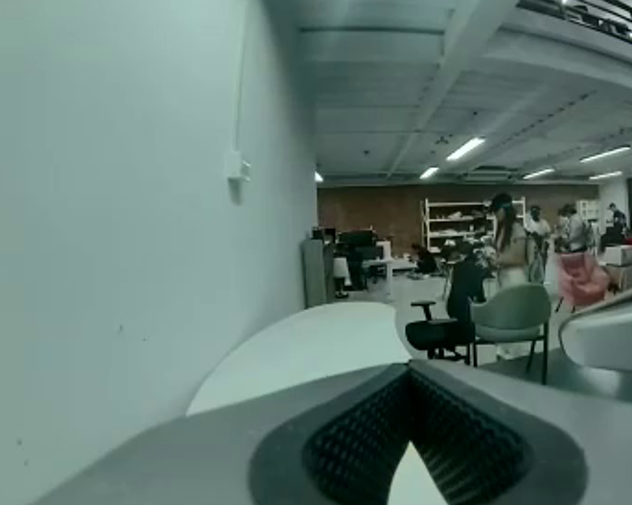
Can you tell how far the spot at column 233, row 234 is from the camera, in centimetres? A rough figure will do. 95 cm
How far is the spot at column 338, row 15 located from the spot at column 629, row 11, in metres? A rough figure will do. 3.58 m
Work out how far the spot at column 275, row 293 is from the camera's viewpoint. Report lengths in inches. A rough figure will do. 54 in
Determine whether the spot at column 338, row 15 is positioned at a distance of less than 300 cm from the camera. Yep
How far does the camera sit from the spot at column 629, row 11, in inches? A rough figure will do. 44 in
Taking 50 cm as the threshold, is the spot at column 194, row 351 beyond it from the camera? Yep
